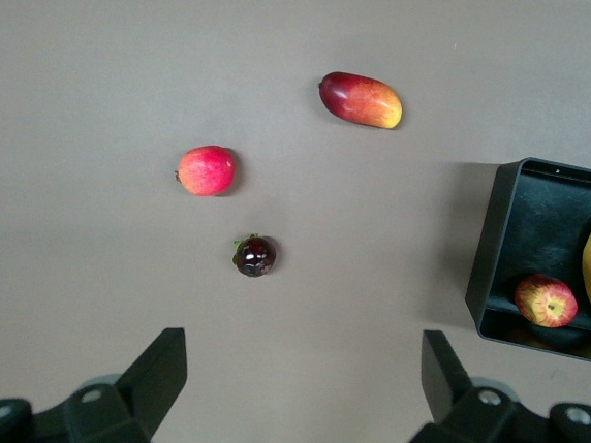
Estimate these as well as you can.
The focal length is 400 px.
What's the left-right separation from the fingertips to the whole plain red fruit at (207, 168)? Reply in plain English.
Answer:
Should be 16.1 centimeters to the left.
How far should the fingers shift up or down, in the wrist frame, to be in line with the whole plain red fruit at (207, 168)? Reply in plain English.
Answer:
I'd say 7.0 centimeters up.
Quick check: fingertips to the whole plain red fruit at (207, 168), along the approach axis, how far? Reply in plain English.
Answer:
I'd say 40.4 centimeters.
